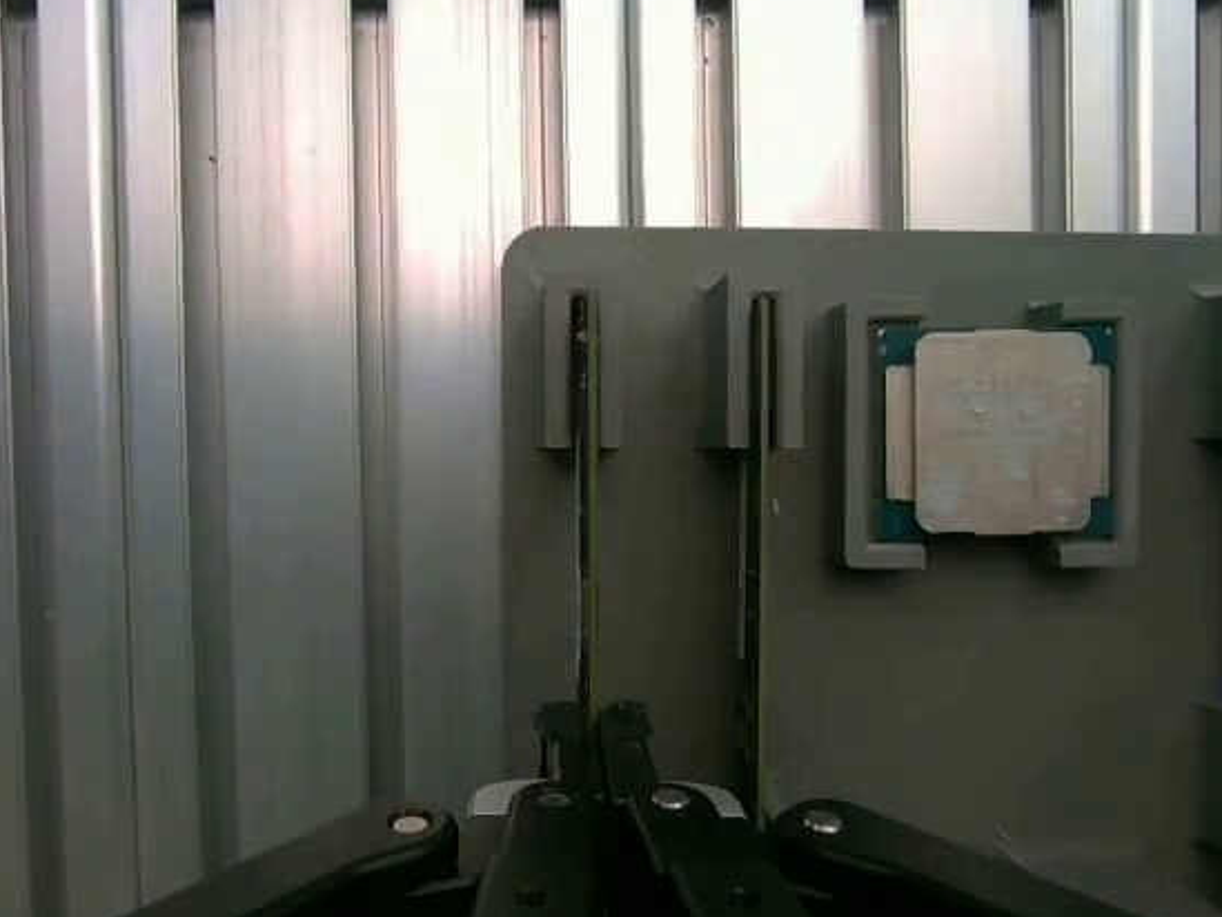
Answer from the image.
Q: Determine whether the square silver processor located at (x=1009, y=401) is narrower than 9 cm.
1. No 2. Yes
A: 2. Yes
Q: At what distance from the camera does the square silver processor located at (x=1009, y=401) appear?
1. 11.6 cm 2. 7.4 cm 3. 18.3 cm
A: 3. 18.3 cm
